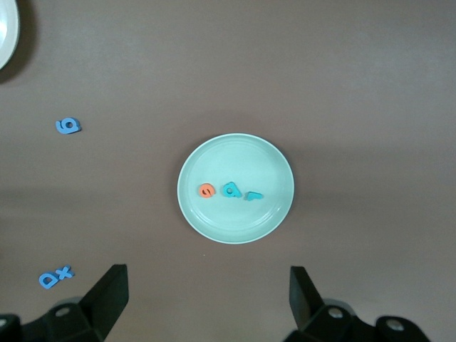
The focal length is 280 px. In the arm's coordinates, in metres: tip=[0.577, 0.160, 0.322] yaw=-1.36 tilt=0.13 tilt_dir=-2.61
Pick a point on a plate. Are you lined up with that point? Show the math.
Plate: pixel (235, 152)
Spot straight below the gripper: (213, 162)
Gap right in the picture ~ 0.037 m
Gap up in the picture ~ 0.016 m
Picture right, in the arm's axes = (cos(yaw), sin(yaw)) = (cos(-1.36), sin(-1.36)) = (0.209, -0.978)
Picture up, in the arm's axes = (-sin(yaw), cos(yaw)) = (0.978, 0.209)
Move = gap right * picture right + gap up * picture up = 0.037 * (0.209, -0.978) + 0.016 * (0.978, 0.209) = (0.023, -0.033) m
Target = tip + move = (0.577, 0.160) + (0.023, -0.033) = (0.600, 0.127) m
Length of the move = sqrt(0.023**2 + (-0.033)**2) = 0.040 m
Lined up (within 0.02 m)? 0.040 >= 0.02, so no
